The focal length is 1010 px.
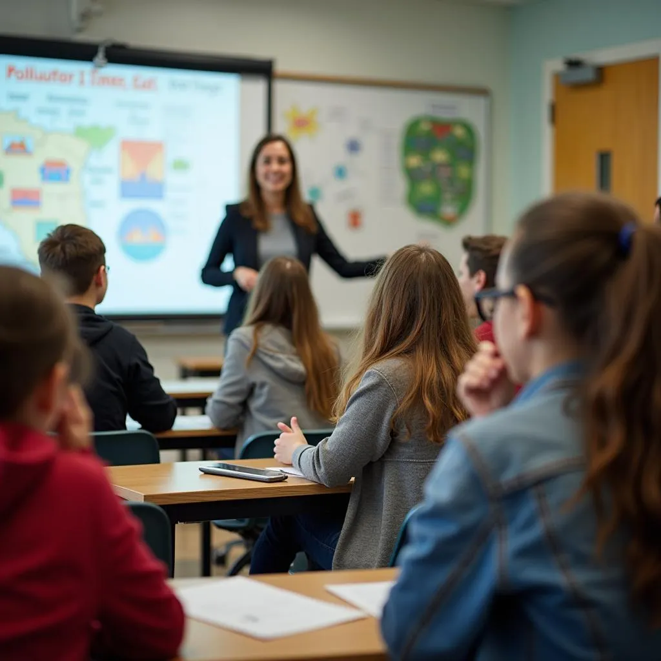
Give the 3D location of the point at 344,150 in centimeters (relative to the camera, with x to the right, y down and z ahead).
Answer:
(8, -106, 593)

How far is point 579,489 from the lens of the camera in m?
1.12

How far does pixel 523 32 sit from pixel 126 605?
227 inches

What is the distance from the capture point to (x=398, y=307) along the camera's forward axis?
233cm

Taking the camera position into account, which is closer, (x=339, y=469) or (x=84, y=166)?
(x=339, y=469)

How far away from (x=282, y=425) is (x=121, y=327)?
79cm

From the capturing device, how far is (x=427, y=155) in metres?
6.20

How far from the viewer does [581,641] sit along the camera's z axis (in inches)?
43.6

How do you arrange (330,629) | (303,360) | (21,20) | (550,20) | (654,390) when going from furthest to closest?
(550,20), (21,20), (303,360), (330,629), (654,390)

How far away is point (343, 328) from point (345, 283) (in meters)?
0.27

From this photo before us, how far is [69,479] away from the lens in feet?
3.75

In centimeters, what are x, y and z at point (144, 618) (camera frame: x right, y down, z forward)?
(-22, 34, 121)

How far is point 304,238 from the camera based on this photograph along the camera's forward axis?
461 cm

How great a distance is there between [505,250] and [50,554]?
668mm

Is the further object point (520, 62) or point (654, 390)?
point (520, 62)

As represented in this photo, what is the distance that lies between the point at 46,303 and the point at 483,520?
550mm

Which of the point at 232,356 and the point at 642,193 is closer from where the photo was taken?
the point at 232,356

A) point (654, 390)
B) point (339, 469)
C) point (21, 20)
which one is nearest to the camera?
point (654, 390)

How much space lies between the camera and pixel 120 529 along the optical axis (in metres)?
1.16

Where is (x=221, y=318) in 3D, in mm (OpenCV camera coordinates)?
(-612, -67, 5645)

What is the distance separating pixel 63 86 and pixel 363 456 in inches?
141

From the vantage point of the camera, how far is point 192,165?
552 cm

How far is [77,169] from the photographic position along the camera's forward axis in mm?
5246
